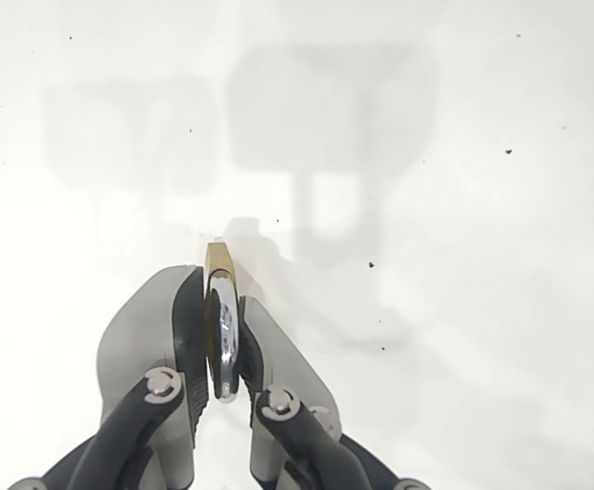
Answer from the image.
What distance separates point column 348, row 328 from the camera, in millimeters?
168 mm
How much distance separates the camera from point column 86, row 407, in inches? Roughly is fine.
7 in
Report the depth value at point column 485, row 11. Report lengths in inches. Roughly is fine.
6 in
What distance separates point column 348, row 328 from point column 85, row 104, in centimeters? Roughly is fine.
14 cm
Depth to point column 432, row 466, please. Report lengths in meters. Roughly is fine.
0.18 m
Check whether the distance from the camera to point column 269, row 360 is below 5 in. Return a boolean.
True
